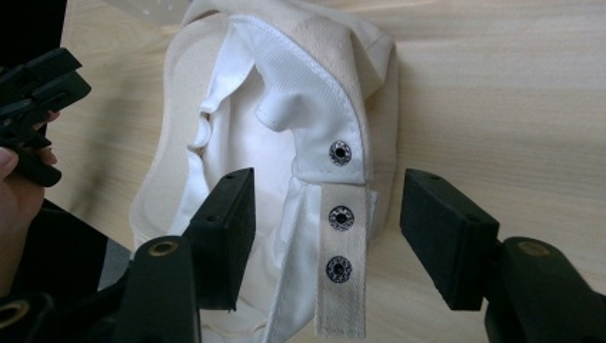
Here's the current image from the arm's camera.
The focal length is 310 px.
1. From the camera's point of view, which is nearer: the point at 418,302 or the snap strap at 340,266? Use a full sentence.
Of the point at 418,302 and the snap strap at 340,266, the camera is closer to the snap strap at 340,266.
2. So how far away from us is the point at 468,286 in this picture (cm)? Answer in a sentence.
The camera's distance to the point at 468,286 comes out to 7.3 cm.
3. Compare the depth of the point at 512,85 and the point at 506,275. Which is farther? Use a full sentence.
Comparing the point at 506,275 and the point at 512,85, the more distant object is the point at 512,85.
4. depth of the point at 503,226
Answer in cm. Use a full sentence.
Seen from the camera, the point at 503,226 lies at a depth of 15.8 cm.
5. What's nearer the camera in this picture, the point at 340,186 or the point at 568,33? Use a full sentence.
From the camera's viewpoint, the closer of the point at 340,186 and the point at 568,33 is the point at 340,186.
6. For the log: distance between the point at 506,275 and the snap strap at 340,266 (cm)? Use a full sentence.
The distance separating the point at 506,275 and the snap strap at 340,266 is roughly 4.3 cm.
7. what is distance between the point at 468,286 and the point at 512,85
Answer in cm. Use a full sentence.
The straight-line distance between the point at 468,286 and the point at 512,85 is 13.3 cm.
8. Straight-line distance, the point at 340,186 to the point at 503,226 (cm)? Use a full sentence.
Going straight from the point at 340,186 to the point at 503,226 covers 10.0 cm.
